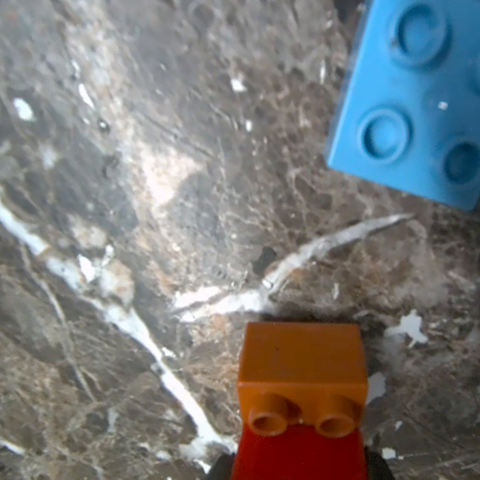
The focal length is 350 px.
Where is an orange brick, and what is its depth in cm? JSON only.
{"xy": [302, 365], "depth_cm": 9.0}
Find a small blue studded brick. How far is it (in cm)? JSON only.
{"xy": [448, 55], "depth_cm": 6.3}
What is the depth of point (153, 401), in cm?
12.2
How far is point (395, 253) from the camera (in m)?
0.098
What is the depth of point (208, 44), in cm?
8.0
